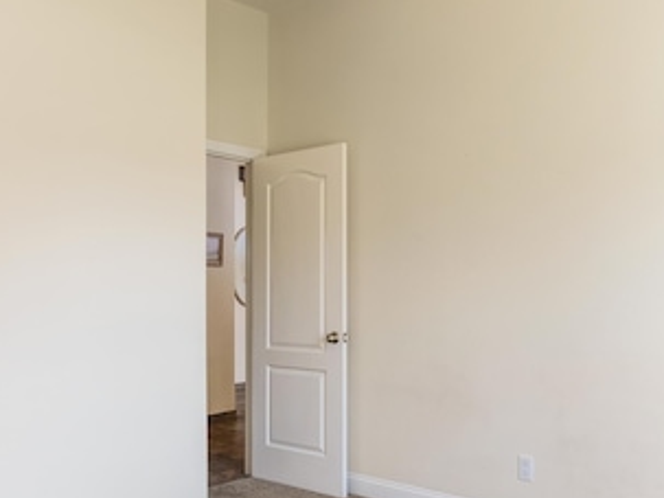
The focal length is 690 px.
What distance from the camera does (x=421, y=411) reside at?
372 cm

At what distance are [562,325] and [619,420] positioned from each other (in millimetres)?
489

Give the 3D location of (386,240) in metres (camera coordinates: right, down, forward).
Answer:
(0.32, -0.04, 3.92)

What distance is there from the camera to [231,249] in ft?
23.2

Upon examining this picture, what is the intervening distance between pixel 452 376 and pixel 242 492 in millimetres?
1478

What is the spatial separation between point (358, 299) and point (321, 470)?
3.41 ft

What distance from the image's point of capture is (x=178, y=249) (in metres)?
3.36

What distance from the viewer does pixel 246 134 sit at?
4462 mm

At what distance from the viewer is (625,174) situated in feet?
9.91

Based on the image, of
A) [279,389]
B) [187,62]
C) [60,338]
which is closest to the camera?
[60,338]

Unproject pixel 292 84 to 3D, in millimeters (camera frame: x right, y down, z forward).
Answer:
(-241, -1026, 4437)

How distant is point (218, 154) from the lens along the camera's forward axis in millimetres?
4375

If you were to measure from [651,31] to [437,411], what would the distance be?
2.09 m

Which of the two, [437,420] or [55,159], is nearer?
[55,159]

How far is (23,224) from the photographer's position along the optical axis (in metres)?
2.79

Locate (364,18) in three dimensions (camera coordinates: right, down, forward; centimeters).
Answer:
(20, -132, 408)

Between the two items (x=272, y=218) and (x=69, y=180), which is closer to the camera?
(x=69, y=180)

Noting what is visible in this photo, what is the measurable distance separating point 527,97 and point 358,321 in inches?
61.1

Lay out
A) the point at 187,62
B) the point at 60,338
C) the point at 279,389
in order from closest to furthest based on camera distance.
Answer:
the point at 60,338, the point at 187,62, the point at 279,389

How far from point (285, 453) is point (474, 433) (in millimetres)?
1298

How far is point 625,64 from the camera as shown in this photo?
9.99 feet

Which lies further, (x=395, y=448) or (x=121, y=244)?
(x=395, y=448)

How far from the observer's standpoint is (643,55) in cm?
299
